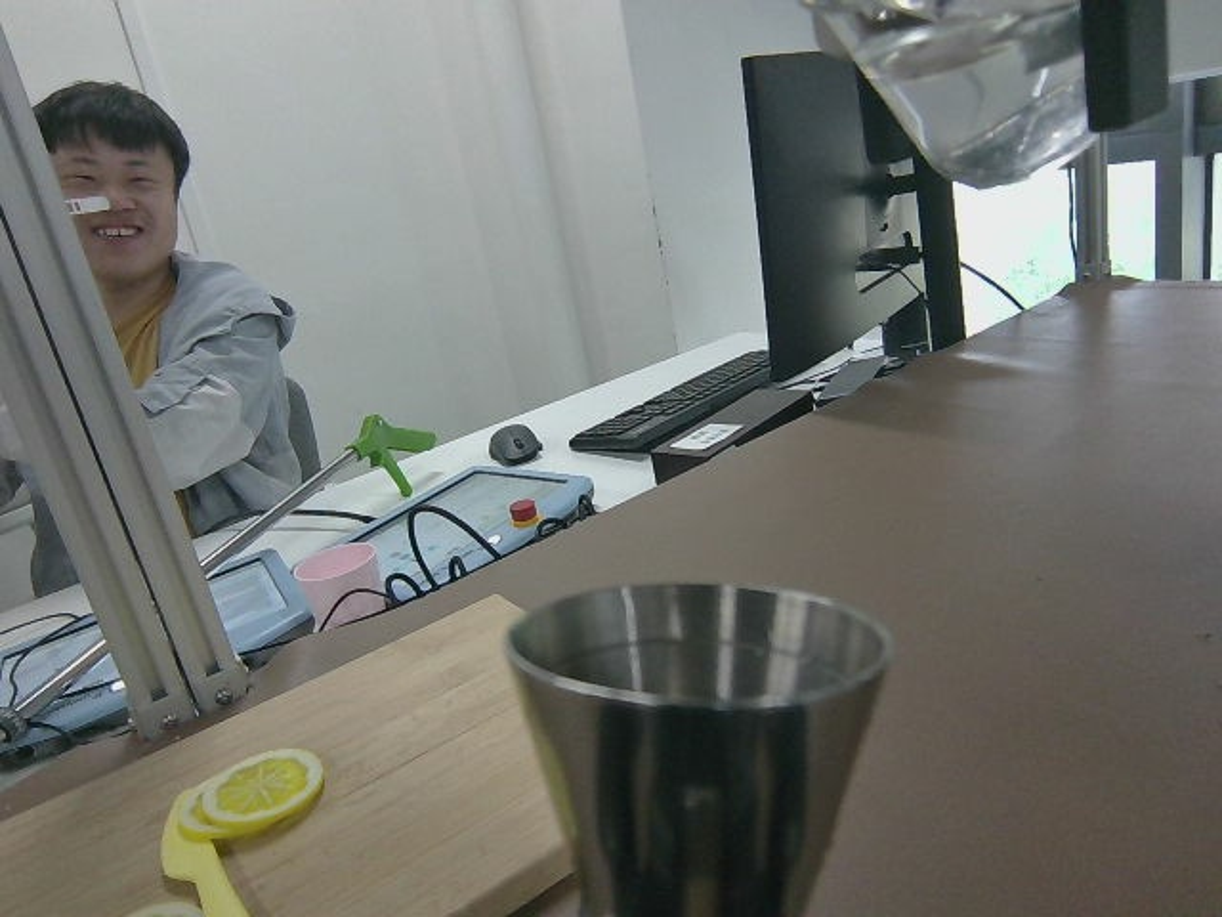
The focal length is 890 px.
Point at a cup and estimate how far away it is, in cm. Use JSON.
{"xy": [697, 715], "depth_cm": 8.5}
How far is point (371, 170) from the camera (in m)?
2.50
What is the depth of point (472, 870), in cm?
37.2
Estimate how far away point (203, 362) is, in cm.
123.1
